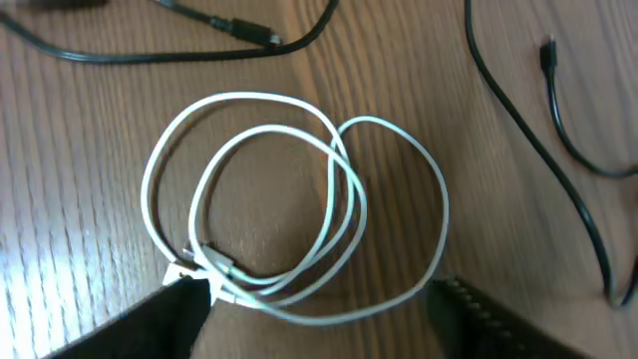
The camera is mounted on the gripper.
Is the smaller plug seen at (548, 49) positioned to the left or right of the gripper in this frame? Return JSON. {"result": "right"}
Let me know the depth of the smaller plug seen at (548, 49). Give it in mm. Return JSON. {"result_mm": 247}
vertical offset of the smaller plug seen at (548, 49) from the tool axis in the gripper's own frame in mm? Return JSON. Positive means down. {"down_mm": -54}
